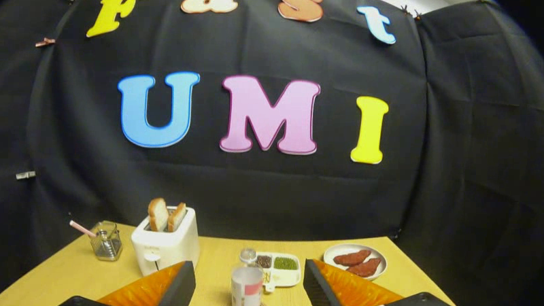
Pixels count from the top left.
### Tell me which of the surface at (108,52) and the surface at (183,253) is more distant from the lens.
The surface at (108,52)

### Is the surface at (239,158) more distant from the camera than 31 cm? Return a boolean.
True

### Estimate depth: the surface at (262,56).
76.4 cm

